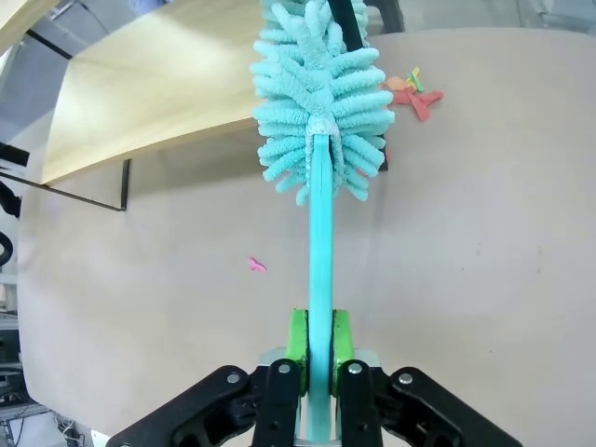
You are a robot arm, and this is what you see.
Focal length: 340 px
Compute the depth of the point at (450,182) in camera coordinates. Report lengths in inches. Somewhere near 13.9in.
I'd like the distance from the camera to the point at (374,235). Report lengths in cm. Depth: 37.3cm.
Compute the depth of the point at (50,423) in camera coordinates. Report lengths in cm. 149.0cm, roughly.
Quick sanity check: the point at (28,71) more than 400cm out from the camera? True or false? False
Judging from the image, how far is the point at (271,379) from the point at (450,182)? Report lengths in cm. That's roughly 33.1cm.
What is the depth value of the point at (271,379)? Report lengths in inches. 3.9in.
